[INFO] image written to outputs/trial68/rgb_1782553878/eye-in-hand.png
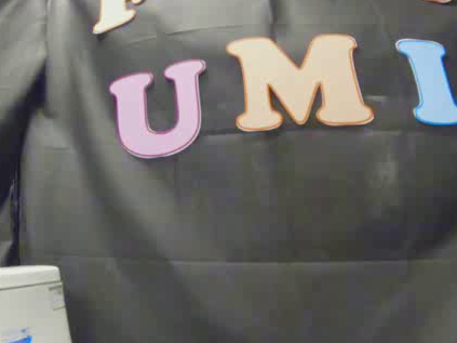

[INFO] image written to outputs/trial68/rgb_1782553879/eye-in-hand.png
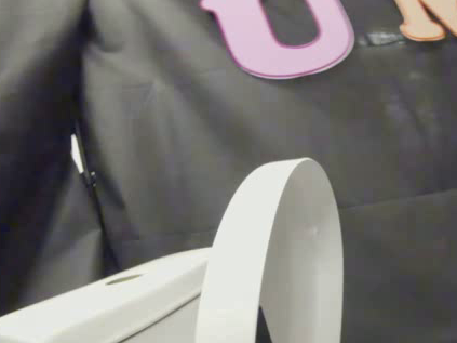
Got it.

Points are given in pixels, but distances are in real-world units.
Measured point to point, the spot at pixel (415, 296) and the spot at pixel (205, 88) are 650 mm apart.
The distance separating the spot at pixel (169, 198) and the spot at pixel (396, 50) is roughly 591 mm.
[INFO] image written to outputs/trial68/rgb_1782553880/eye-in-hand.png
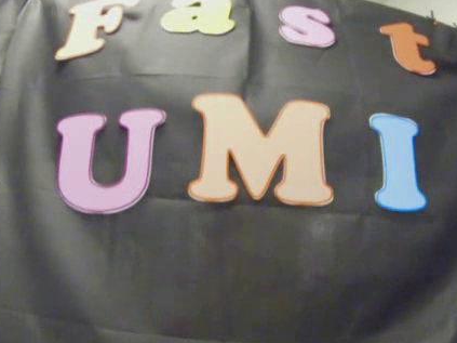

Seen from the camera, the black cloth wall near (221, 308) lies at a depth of 712 mm.
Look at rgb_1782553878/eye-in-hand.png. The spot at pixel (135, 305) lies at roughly 874 mm from the camera.
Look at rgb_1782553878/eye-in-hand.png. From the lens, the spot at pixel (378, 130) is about 831 mm away.
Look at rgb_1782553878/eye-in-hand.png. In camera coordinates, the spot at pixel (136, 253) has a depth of 902 mm.
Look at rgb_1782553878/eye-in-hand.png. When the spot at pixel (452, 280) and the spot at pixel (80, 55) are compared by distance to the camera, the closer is the spot at pixel (452, 280).
